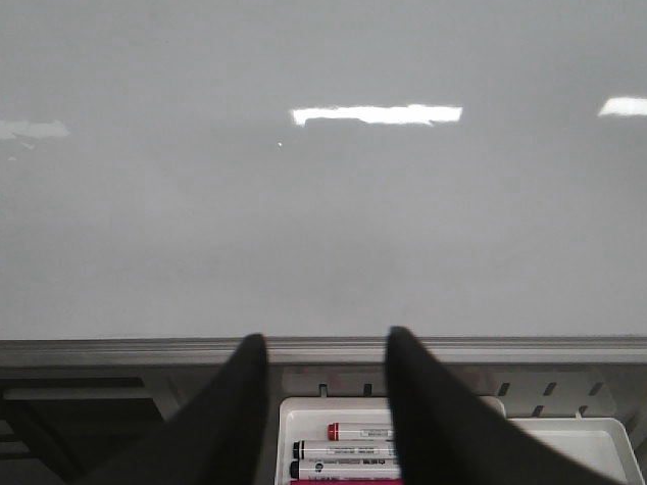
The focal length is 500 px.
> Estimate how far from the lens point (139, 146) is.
Approx. 31 cm.
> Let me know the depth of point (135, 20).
Approx. 29 cm.
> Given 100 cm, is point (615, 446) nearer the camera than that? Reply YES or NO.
YES.
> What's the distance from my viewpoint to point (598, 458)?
Approx. 47 cm.
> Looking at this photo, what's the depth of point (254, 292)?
Approx. 33 cm.
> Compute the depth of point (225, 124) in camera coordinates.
Approx. 30 cm.
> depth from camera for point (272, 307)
Approx. 33 cm.
